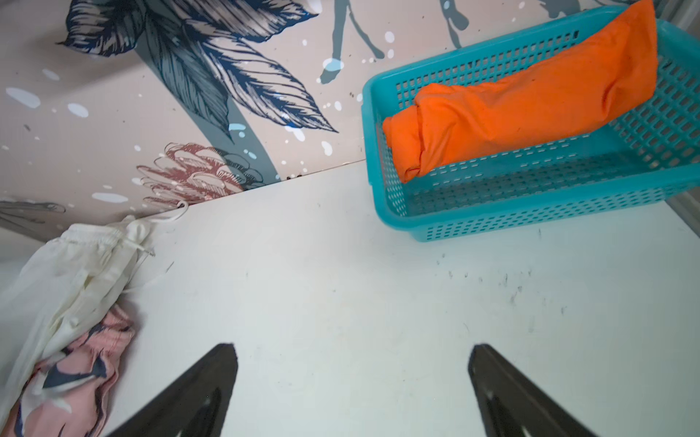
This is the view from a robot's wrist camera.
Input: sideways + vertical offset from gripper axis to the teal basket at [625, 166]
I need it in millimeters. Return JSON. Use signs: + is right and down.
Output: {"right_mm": 355, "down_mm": -1}
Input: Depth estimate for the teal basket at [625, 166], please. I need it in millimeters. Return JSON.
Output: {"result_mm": 317}
